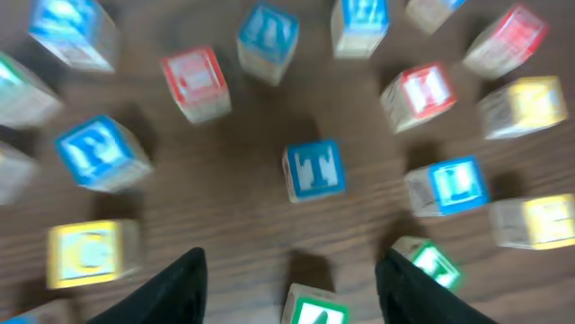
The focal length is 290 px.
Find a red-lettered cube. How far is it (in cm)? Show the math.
Position in the image: (196, 81)
Edges: (186, 52), (209, 119)
Apparent size = sqrt((209 - 186)^2 + (119 - 52)^2) = 71 px
True size ≈ 4.2 cm
Depth = focal length * true size / apparent size = 290 * 4.2 / 71 = 17.2 cm
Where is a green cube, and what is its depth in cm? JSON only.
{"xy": [418, 248], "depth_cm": 16.9}
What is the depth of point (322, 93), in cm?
21.2
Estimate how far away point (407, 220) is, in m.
0.202
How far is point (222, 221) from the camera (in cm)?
18.7
